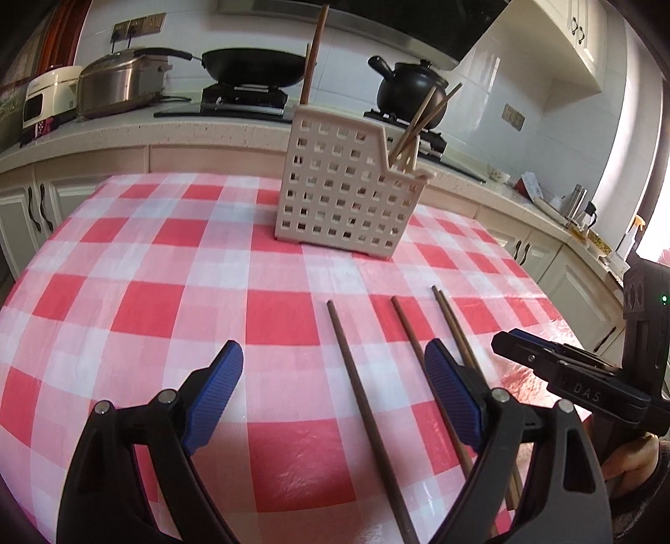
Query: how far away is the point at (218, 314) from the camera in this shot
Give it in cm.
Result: Maybe 18.6 cm.
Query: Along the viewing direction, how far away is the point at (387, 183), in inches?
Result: The camera is 9.6 in from the point at (387, 183).
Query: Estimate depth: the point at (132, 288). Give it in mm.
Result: Around 174 mm.
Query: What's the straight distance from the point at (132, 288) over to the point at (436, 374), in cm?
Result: Best guess: 23.5 cm.
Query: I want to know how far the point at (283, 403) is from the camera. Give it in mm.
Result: 147 mm from the camera.
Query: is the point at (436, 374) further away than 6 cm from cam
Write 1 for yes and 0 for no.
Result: 1
